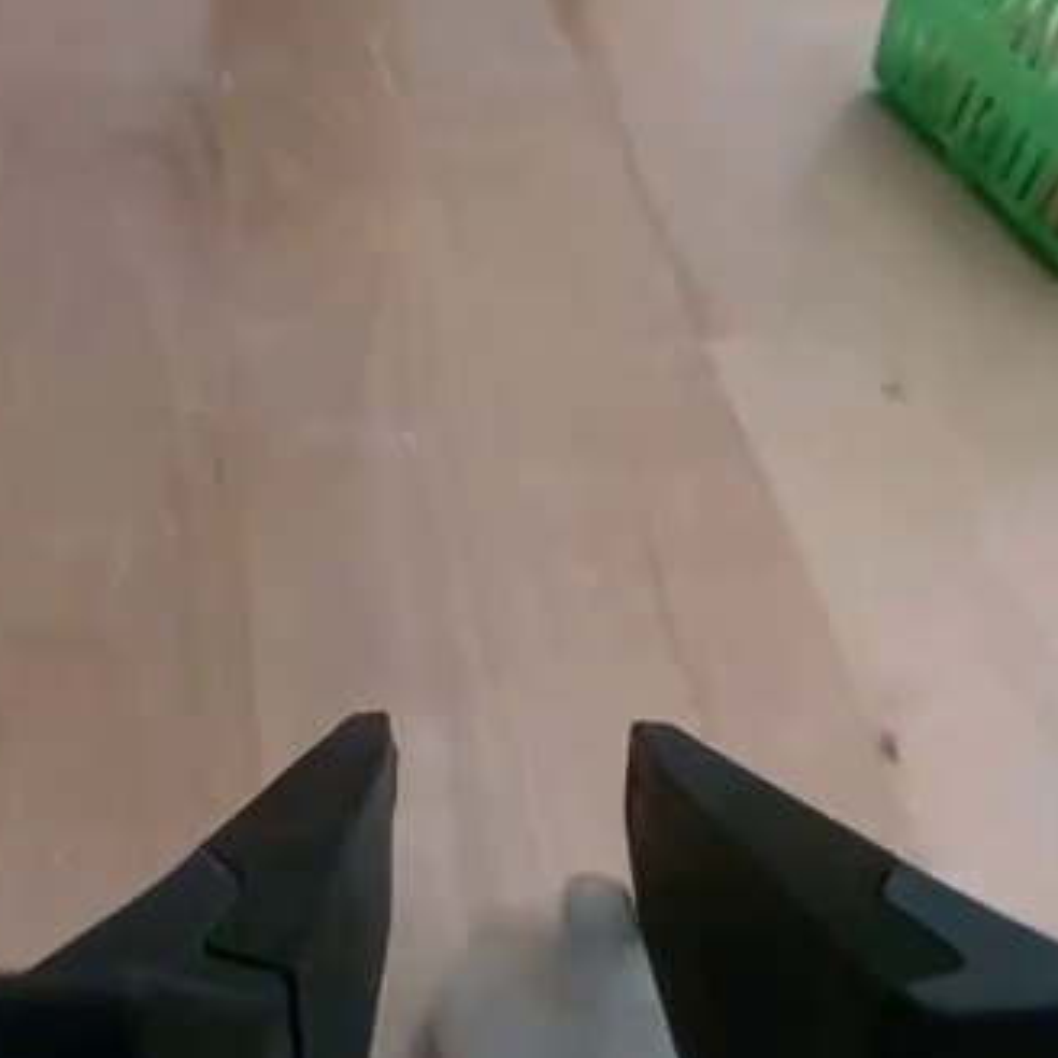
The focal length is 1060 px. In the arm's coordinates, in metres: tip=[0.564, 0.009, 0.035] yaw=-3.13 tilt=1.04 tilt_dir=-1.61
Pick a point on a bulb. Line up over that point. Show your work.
Bulb: at (562, 1024)
Where the gripper would land: (475, 896)
Error right in the picture ≈ 0.010 m
Error up in the picture ≈ -0.016 m
Picture right, in the arm's axes = (cos(yaw), sin(yaw)) = (cos(-3.13), sin(-3.13)) = (-1.000, -0.012)
Picture up, in the arm's axes = (-sin(yaw), cos(yaw)) = (0.012, -1.000)
Move = error right × picture right + error up × picture up = 0.010 × (-1.000, -0.012) + (-0.016) × (0.012, -1.000) = (-0.010, 0.016) m
Goal = tip + move = (0.564, 0.009) + (-0.010, 0.016) = (0.554, 0.025) m
Length of the move = √((-0.010)² + 0.016²) = 0.019 m
Lined up already (within 0.02 m)? 0.019 < 0.02, so yes
